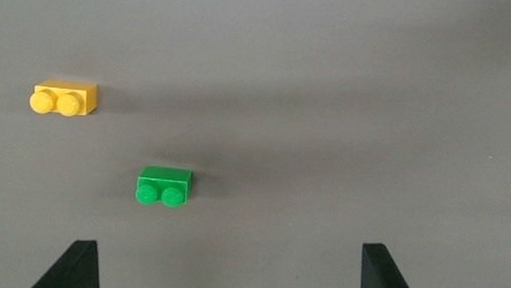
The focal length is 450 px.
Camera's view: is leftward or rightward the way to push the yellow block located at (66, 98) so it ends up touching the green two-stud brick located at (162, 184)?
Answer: rightward
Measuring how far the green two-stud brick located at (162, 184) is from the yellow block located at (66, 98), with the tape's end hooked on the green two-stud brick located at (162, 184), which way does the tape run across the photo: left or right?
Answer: left
